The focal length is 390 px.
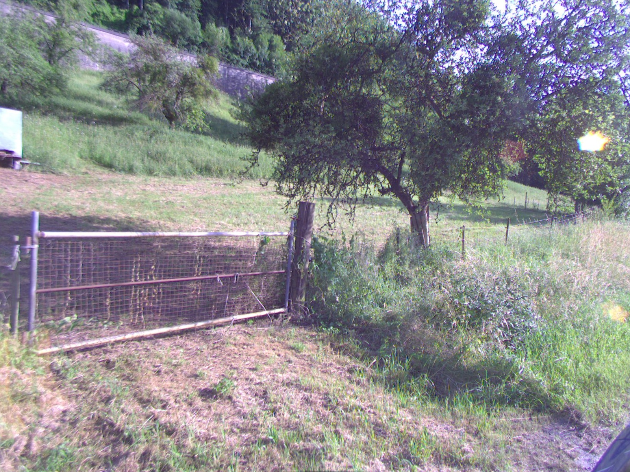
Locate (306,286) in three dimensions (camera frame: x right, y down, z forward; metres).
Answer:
(-0.13, 0.77, 6.16)

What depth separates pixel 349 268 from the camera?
6.45 meters

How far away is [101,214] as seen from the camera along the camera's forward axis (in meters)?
12.3

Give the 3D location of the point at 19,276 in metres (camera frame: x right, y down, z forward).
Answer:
(-4.58, 0.61, 6.22)

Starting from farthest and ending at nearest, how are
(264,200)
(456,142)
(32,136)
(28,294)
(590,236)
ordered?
(32,136) > (264,200) > (590,236) > (456,142) > (28,294)

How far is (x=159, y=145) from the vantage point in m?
25.7

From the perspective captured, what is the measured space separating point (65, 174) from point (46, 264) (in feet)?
47.3

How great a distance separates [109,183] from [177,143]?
9.45 meters

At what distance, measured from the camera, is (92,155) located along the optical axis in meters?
23.2

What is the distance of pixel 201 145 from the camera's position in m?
28.8

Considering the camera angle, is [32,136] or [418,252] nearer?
[418,252]

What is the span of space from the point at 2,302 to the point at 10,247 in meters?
4.40

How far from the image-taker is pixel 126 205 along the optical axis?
1408 centimetres

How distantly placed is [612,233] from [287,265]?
16.3 meters

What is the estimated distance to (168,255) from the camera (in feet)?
29.7

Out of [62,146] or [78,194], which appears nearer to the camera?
[78,194]

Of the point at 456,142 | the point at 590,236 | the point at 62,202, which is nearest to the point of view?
the point at 456,142

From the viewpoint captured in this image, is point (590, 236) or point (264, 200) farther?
point (264, 200)

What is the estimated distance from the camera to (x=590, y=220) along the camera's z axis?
1757cm

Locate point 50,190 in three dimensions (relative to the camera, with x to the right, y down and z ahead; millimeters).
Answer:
(-9566, -1576, 14463)

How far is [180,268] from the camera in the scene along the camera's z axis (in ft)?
25.8

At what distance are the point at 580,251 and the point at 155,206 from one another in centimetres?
1402

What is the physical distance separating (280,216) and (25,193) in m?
8.78
